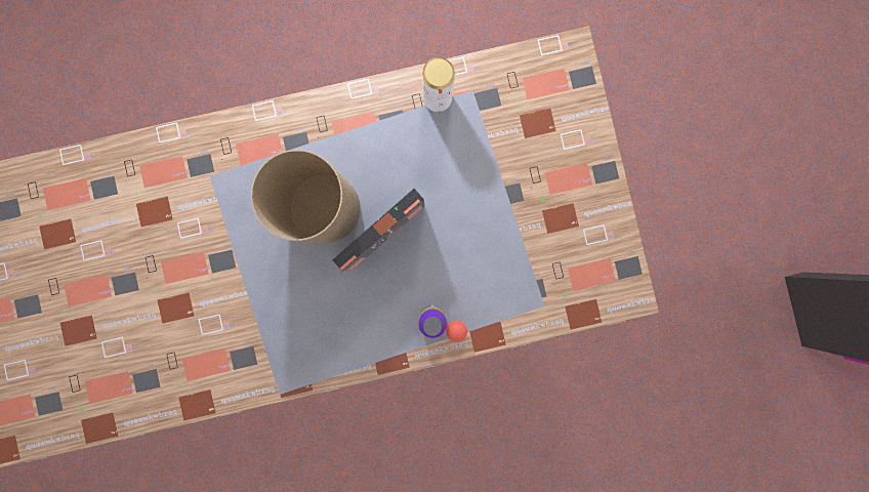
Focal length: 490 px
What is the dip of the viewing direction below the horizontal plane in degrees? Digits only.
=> 89
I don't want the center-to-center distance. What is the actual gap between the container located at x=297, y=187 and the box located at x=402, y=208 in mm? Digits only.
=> 30
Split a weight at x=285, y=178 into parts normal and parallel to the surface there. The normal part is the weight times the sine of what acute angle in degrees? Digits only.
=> 1
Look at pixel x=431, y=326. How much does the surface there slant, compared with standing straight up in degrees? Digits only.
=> 89
